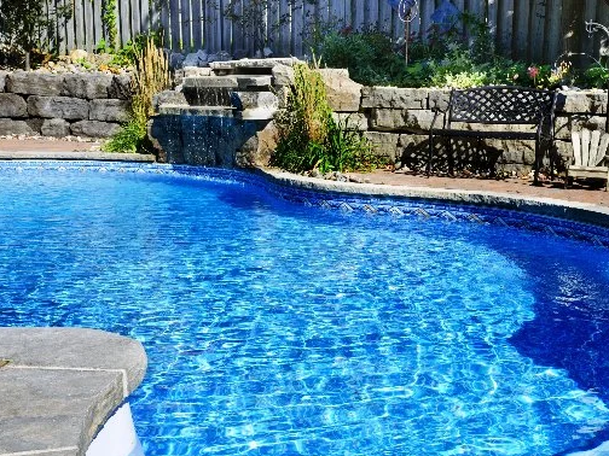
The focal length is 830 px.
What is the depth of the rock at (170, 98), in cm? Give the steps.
Opposite edges: (153, 102), (187, 102)
Actual size ≈ 37.7 cm
Size in pixels = 187 - 153 = 34 px
Distance from the camera = focal length · actual size / size in pixels = 830 · 37.7 / 34 = 920.3 cm
